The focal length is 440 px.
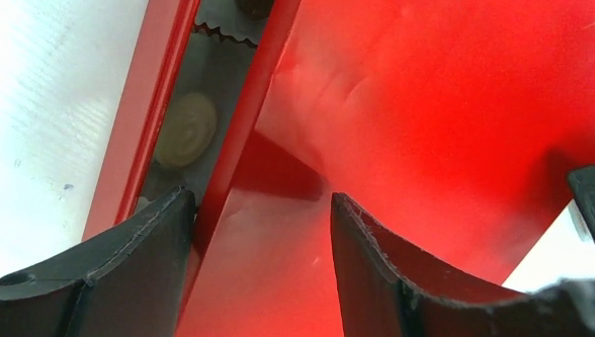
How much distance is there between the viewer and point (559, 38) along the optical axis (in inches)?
7.01

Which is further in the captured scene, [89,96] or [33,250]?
[33,250]

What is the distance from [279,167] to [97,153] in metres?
0.098

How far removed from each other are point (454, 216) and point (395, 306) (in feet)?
0.491

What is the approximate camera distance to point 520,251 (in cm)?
24.6

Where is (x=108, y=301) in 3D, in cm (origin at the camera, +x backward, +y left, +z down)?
(-7.6, 3.3, 2.3)

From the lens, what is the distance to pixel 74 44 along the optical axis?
0.562 feet

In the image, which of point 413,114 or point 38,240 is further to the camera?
point 38,240

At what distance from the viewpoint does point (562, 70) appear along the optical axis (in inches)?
7.40

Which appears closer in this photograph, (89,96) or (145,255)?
(145,255)

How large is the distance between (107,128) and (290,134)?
0.315 ft

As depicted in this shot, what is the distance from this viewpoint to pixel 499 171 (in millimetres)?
204

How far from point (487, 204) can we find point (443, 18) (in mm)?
100

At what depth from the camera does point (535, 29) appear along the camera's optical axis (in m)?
0.171

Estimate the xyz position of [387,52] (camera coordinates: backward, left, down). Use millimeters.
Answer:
(-148, -30, -39)

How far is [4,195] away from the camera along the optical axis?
0.619 feet

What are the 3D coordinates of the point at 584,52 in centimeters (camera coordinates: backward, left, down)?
(-18.8, -12.1, -4.9)

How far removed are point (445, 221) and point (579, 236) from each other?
0.998ft

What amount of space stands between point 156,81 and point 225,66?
0.068m

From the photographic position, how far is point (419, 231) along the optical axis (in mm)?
201

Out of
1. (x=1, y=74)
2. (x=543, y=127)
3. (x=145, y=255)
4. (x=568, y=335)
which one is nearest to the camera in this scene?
(x=568, y=335)

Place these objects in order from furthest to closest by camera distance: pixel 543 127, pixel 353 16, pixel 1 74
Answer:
pixel 543 127 > pixel 1 74 > pixel 353 16

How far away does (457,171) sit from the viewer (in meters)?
0.192
